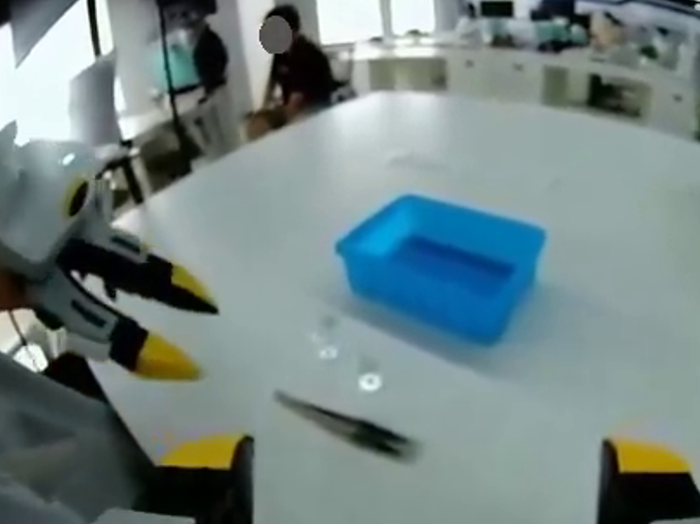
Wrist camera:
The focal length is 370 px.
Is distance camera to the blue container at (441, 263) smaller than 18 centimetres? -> No
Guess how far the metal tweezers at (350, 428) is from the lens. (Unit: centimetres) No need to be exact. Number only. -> 25
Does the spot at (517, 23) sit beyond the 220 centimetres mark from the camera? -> Yes
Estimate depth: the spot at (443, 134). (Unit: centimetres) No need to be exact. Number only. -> 74
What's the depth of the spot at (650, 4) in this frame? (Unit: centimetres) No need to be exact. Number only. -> 256
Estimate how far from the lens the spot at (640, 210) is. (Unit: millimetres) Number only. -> 404
